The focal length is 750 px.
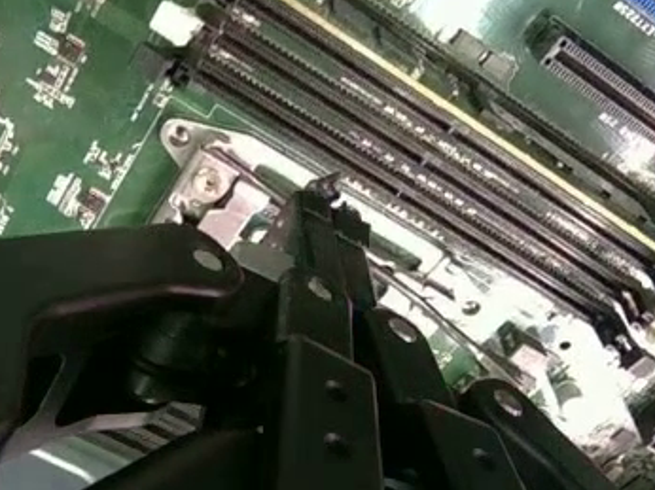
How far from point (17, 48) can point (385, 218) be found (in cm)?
10.1

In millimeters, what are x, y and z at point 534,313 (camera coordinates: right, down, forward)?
(58, 19, 218)

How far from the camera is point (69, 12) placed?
17.1cm

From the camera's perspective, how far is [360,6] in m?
0.168

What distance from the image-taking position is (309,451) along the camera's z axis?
0.265 ft

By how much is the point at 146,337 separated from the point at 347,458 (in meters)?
0.037

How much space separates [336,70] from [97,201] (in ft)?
0.234

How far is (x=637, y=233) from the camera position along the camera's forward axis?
0.166m

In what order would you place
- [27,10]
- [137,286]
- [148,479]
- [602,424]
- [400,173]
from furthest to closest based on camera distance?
[602,424], [400,173], [27,10], [137,286], [148,479]

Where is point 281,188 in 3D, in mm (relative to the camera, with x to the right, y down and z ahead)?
(-12, -14, 194)

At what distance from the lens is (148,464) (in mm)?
80

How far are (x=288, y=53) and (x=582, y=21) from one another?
67 mm

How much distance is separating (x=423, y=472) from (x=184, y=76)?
0.350 feet

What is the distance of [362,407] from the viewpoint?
9.4cm

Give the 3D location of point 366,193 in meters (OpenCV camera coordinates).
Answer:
(0.010, -0.013, 0.198)

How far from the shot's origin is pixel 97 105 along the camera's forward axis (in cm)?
18.3

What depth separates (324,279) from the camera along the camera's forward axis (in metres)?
0.128

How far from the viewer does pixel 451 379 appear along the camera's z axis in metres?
0.228

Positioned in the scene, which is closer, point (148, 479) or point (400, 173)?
point (148, 479)

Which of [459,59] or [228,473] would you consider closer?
[228,473]

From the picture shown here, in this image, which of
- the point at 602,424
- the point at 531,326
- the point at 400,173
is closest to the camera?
the point at 400,173

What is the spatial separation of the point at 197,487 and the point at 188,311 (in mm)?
33

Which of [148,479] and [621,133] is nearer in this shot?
[148,479]
